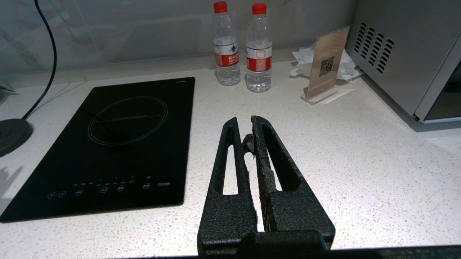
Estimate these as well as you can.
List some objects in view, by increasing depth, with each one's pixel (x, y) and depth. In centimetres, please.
- silver microwave oven: [411, 49], 46.2 cm
- black induction cooktop: [125, 146], 49.5 cm
- acrylic QR code stand: [329, 47], 50.8 cm
- clear plastic water bottle: [259, 43], 55.0 cm
- clear plastic water bottle: [225, 42], 58.8 cm
- white crumpled tissue: [347, 71], 62.5 cm

